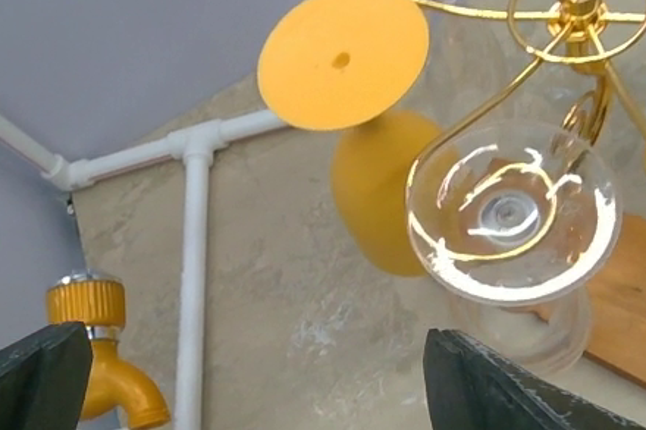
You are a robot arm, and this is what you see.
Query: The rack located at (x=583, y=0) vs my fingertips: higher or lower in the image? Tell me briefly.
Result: The rack located at (x=583, y=0) is higher in the image.
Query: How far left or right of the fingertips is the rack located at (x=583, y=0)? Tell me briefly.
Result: Probably 129 millimeters to the right.
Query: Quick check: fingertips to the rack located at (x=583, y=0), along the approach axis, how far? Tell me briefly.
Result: The rack located at (x=583, y=0): 159 millimeters.
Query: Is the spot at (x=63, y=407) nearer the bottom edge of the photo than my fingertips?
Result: Yes.
